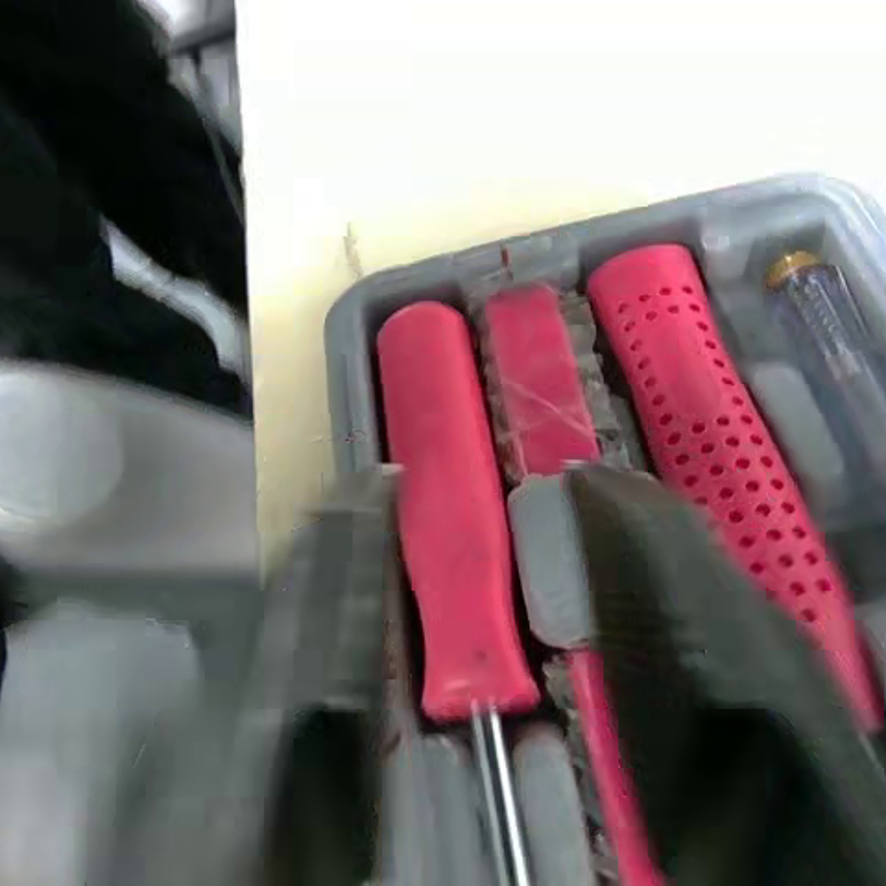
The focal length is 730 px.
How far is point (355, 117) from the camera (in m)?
0.231
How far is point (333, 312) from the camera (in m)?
0.165
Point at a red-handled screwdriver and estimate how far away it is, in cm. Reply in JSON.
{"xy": [451, 508], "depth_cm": 13.7}
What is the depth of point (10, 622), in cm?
28.7
